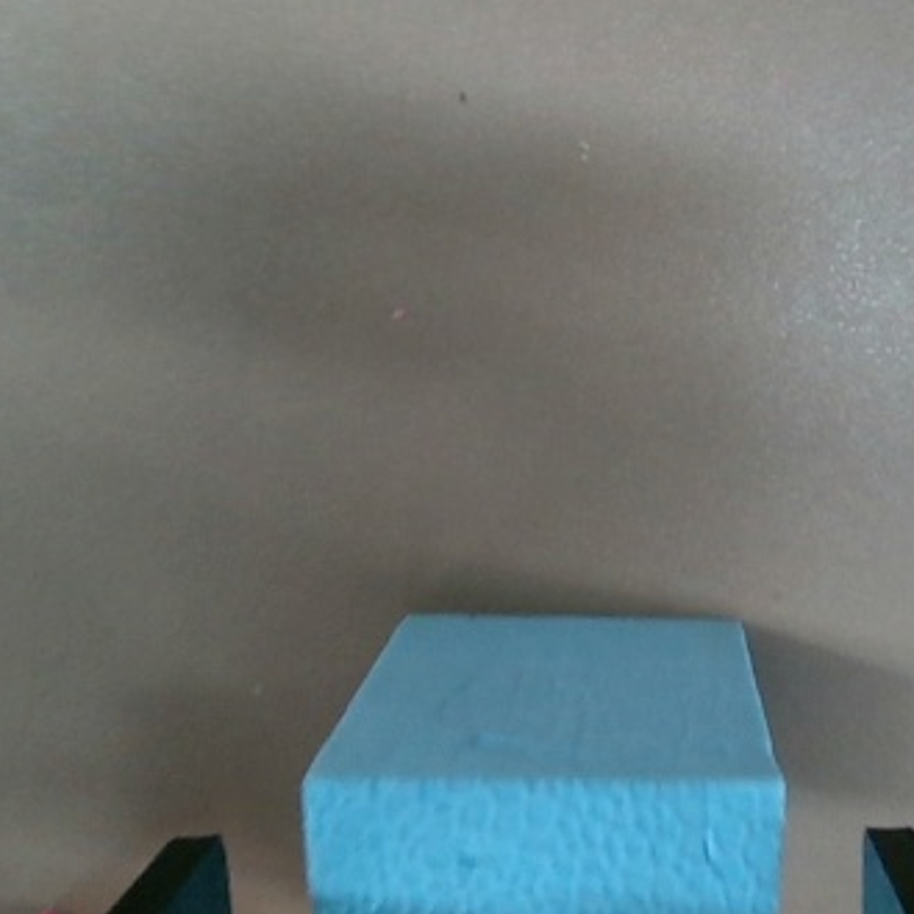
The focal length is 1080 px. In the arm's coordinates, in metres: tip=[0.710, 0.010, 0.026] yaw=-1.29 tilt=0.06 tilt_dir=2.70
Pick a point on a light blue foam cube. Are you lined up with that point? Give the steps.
Light blue foam cube: pixel (545, 795)
Going straight down, the gripper lands at: (547, 851)
Offset right in the image ~ 0.003 m
Offset up in the image ~ 0.025 m
Image right, in the arm's axes = (cos(yaw), sin(yaw)) = (cos(-1.29), sin(-1.29)) = (0.277, -0.961)
Image up, in the arm's axes = (-sin(yaw), cos(yaw)) = (0.961, 0.277)
Move = offset right * image right + offset up * image up = 0.003 * (0.277, -0.961) + 0.025 * (0.961, 0.277) = (0.025, 0.004) m
Goal = tip + move = (0.710, 0.010) + (0.025, 0.004) = (0.735, 0.014) m
Length of the move = sqrt(0.025**2 + 0.004**2) = 0.025 m
Lined up (within 0.02 m)? 0.025 >= 0.02, so no
